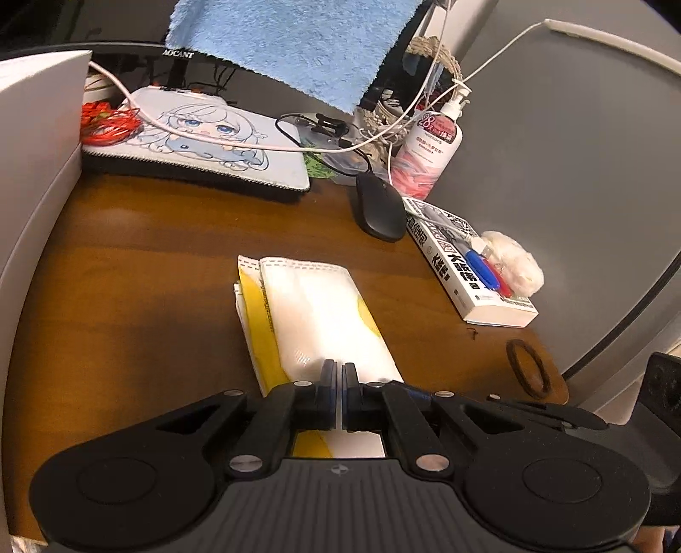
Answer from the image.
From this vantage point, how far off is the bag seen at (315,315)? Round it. 18cm
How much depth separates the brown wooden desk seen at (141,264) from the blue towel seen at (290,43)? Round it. 14cm
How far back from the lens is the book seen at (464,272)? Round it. 30cm
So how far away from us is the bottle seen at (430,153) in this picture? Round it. 39cm
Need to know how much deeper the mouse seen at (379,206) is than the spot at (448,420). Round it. 25cm
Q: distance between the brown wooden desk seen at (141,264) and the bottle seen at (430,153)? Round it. 38cm
